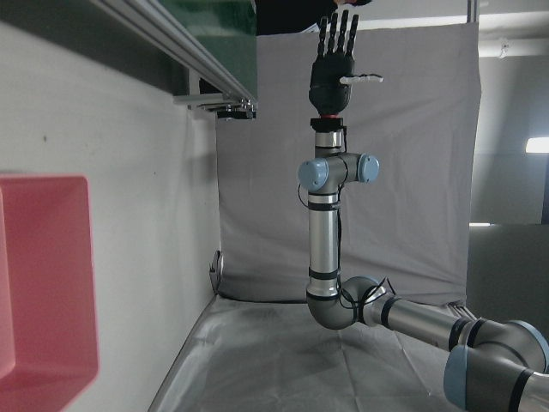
Q1. Find which of the surface at (326,307) and the surface at (461,221) lies farther from the camera.
A1. the surface at (461,221)

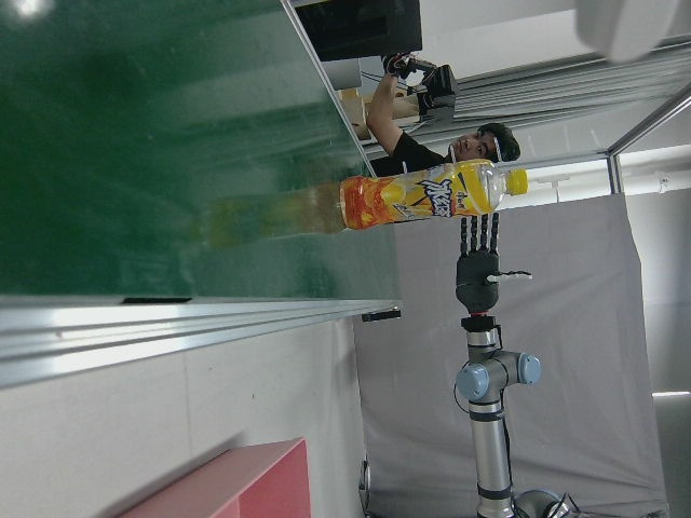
Q2. Find which of the surface at (633,253) and the surface at (70,391) lies farther from the camera.
A2. the surface at (633,253)

